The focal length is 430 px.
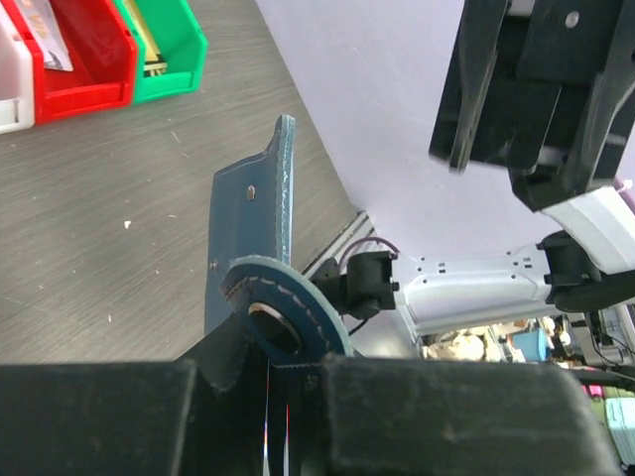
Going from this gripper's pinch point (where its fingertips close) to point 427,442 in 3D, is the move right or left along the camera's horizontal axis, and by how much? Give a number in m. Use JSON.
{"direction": "right", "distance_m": 0.023}

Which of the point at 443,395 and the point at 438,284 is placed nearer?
the point at 443,395

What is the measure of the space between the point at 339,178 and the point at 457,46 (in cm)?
68.8

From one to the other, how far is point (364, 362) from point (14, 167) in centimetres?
45.0

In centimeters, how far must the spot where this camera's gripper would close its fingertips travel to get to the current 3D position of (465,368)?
11.7

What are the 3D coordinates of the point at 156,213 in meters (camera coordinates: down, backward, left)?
(-0.029, -0.493, 0.191)

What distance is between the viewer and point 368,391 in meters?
0.033

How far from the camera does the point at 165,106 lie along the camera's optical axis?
55.4 centimetres

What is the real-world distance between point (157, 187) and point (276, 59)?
0.452m

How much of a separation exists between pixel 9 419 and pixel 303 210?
0.729m

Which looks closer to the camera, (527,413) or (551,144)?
(527,413)

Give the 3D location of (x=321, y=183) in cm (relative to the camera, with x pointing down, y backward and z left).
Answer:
(-10.5, -83.8, -0.7)

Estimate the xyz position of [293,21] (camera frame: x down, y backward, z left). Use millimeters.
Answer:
(-423, -836, 48)

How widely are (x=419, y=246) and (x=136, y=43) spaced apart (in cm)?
66.5

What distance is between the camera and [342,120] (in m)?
0.874

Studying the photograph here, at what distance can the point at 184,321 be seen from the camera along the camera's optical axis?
483 millimetres

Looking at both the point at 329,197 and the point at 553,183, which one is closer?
the point at 553,183

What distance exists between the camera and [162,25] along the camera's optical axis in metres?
0.544

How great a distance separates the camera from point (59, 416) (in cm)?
3.0

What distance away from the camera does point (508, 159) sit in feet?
0.852

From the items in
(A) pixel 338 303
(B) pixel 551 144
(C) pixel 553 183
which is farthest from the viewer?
(A) pixel 338 303

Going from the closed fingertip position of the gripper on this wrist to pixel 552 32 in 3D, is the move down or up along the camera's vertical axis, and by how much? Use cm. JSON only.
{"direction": "up", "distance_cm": 12.8}

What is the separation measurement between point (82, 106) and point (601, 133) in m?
0.433

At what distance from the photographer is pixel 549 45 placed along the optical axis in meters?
0.239

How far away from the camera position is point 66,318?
377mm

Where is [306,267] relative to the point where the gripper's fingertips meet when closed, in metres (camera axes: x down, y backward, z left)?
(0.030, -0.566, 0.005)

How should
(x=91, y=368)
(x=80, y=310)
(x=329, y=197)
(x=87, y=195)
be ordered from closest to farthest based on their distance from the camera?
(x=91, y=368) → (x=80, y=310) → (x=87, y=195) → (x=329, y=197)
